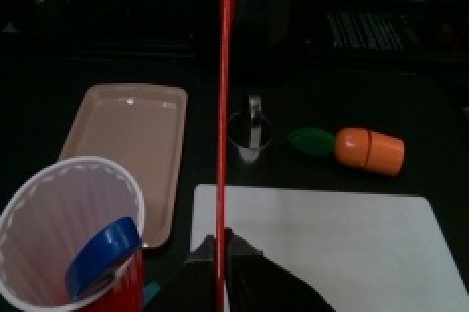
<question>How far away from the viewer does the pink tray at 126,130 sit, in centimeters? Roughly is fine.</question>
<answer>38 centimeters</answer>
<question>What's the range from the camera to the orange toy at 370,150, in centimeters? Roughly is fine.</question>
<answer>33 centimeters</answer>
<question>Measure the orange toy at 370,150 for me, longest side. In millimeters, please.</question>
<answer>120 millimeters</answer>
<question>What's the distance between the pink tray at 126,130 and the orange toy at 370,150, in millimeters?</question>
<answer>277 millimeters</answer>
